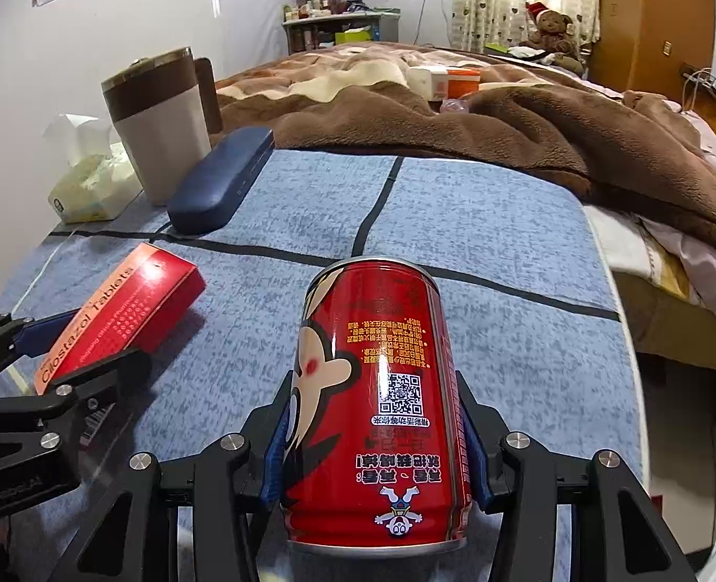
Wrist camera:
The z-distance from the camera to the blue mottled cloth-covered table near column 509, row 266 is 168 millimeters.
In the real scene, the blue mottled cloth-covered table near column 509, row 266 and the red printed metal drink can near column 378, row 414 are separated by 133 millimeters, point to point.
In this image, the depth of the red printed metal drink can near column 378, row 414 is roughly 71 millimeters.
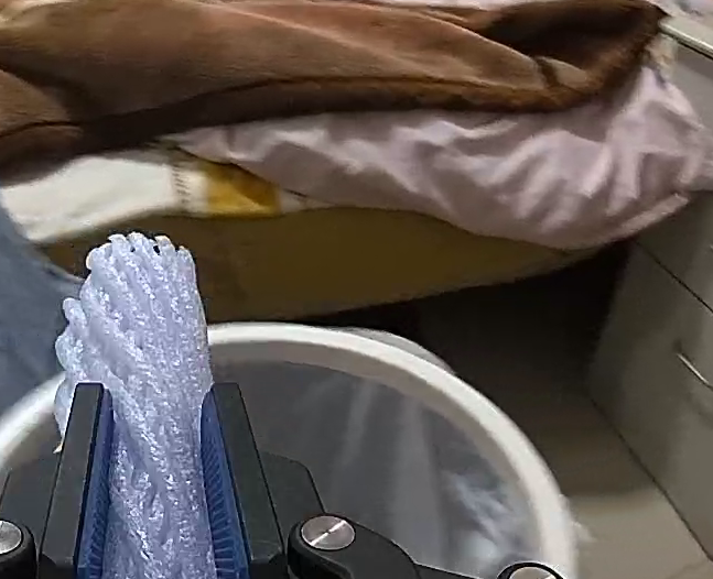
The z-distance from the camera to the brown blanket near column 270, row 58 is 674 millimeters.
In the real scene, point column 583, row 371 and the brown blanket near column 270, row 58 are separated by 715 millimeters, point to point.
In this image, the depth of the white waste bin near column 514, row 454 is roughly 275 millimeters.
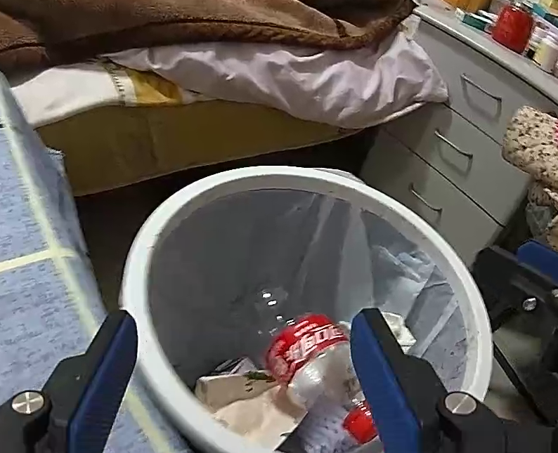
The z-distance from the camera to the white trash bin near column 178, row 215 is 280 millimeters.
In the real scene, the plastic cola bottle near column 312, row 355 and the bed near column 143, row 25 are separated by 558 millimeters, point to point.
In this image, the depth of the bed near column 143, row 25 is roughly 597 millimeters.
